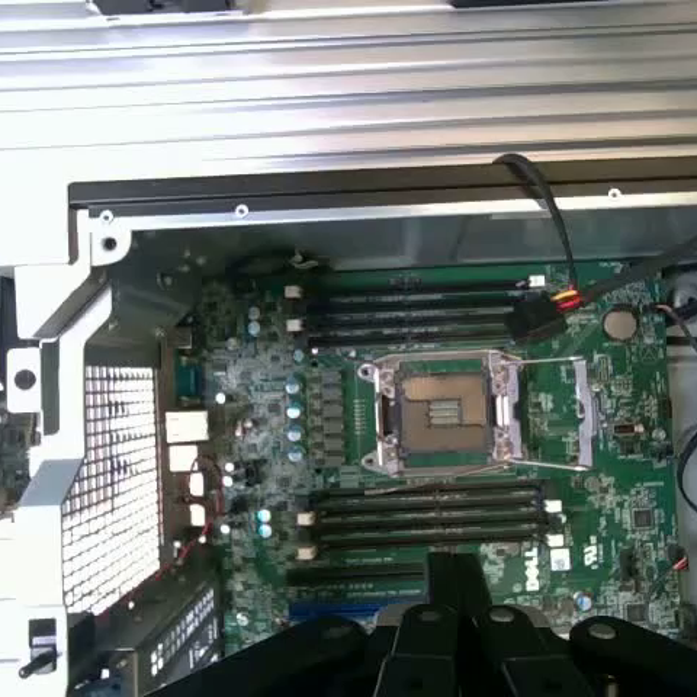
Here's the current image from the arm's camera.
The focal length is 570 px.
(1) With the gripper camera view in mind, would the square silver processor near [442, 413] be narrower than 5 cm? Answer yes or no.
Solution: no
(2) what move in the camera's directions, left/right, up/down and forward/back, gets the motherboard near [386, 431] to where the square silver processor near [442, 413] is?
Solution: right: 3.4 cm / up: 1.2 cm / forward: 0.1 cm
